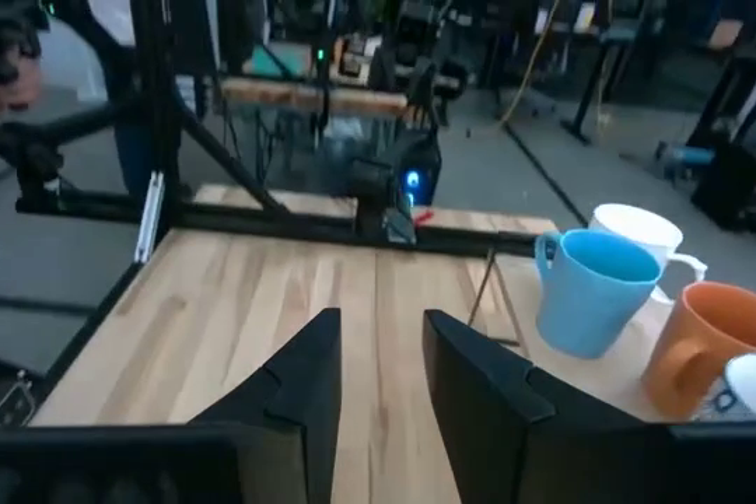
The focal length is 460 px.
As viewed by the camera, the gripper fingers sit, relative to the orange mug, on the left.
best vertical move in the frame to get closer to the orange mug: down
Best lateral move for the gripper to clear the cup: left.
